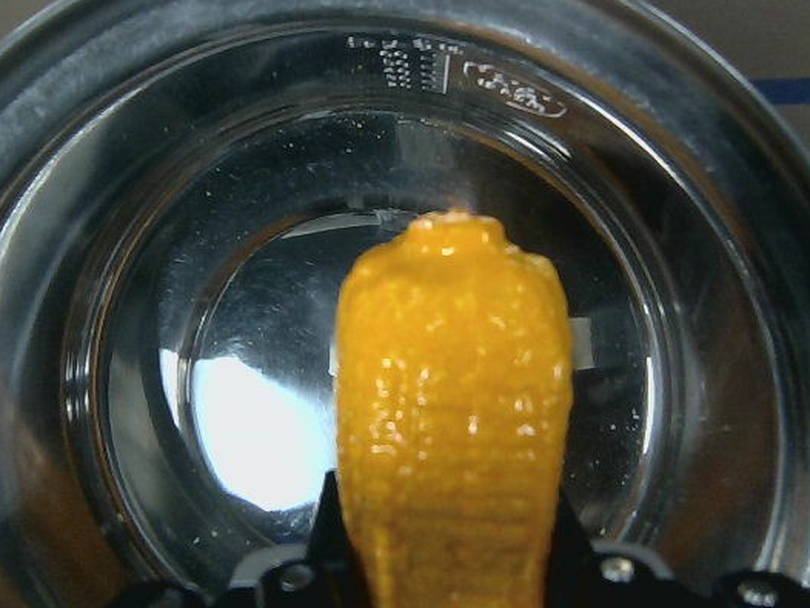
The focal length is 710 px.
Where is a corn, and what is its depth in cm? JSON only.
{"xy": [453, 334], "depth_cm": 12.0}
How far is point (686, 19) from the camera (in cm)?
27.3
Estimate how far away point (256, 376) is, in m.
0.250
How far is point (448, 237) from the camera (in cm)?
13.4
